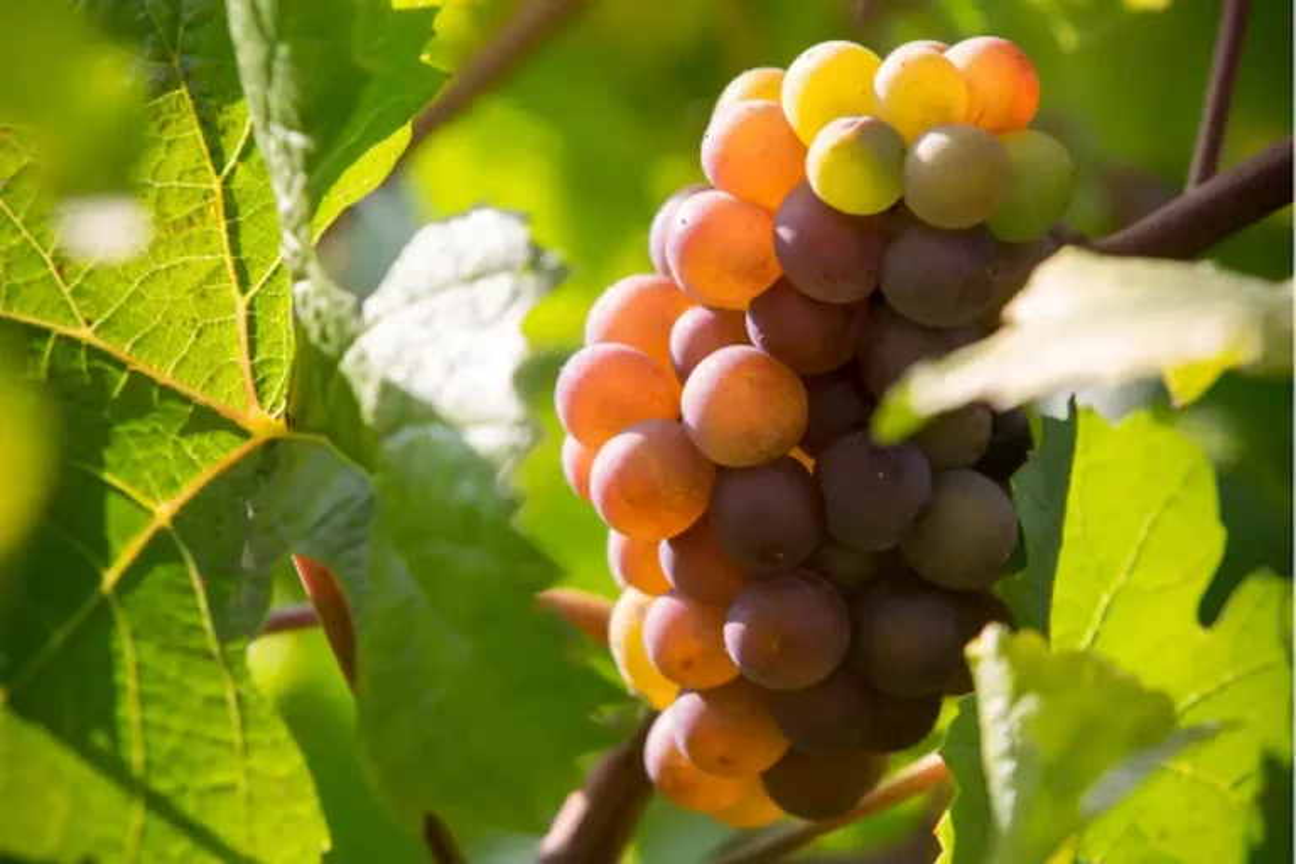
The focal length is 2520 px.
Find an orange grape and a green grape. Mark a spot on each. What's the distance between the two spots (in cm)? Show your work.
Orange grape: pixel (650, 481), depth ≈ 31.9 cm
Green grape: pixel (1033, 186), depth ≈ 31.3 cm
Gap across the image ≈ 6.0 cm
Depth gap = 31.9 - 31.3 = 0.6 cm
Straight-line distance = √(gap across the image² + depth gap²) = √(6.0² + 0.6²) = 6.0 cm
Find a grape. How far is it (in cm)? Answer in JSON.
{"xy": [787, 630], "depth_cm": 31.7}
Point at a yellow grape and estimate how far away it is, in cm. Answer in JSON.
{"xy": [829, 86], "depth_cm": 31.8}
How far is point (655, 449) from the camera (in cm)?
32.0
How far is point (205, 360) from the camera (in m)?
0.342
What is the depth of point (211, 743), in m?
0.339
